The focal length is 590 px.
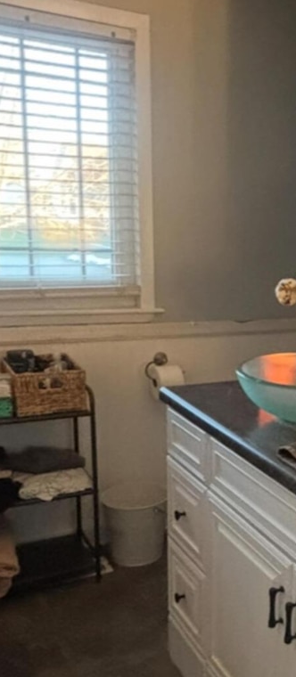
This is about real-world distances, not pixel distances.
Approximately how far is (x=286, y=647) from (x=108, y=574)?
1.15 meters

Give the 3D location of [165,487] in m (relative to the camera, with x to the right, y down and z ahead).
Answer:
(0.07, 0.58, 2.53)

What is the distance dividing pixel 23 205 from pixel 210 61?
3.16 feet

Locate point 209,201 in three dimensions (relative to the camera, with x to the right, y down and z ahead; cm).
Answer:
(25, -57, 236)

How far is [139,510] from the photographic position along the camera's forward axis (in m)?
2.36

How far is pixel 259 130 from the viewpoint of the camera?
2.38 meters

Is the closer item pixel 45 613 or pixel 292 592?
pixel 292 592

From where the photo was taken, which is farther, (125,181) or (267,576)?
(125,181)

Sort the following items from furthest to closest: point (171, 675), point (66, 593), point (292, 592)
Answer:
1. point (66, 593)
2. point (171, 675)
3. point (292, 592)

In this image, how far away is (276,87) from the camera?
236 centimetres

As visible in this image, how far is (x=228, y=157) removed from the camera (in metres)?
2.35

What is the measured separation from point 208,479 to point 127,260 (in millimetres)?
1009

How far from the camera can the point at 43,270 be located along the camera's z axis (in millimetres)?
2177

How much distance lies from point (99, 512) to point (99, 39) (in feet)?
5.92

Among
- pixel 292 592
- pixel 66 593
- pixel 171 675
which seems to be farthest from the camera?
pixel 66 593

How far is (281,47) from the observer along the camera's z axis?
2.33m

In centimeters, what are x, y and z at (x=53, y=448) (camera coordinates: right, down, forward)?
(-35, 39, 232)

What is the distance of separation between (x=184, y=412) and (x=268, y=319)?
45.0 inches

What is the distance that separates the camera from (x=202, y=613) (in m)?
1.70

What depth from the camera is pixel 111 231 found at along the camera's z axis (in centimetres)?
225

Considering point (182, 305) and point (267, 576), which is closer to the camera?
point (267, 576)

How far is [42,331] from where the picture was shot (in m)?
2.23

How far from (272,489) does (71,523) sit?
1366 millimetres
